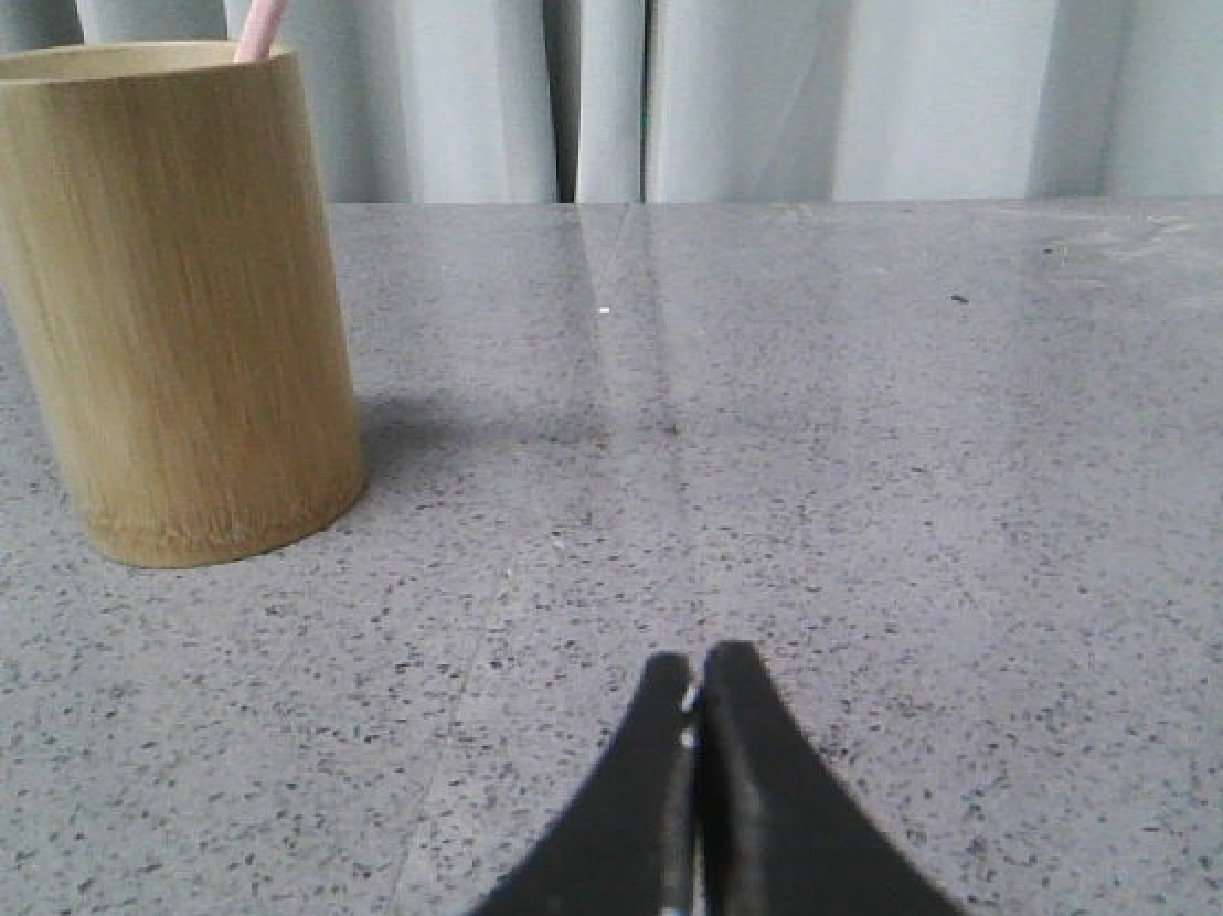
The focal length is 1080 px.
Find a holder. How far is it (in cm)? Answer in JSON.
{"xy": [188, 305], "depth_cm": 26.9}
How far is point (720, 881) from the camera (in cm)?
9.9
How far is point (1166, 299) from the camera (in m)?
0.490
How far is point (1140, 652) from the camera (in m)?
0.259
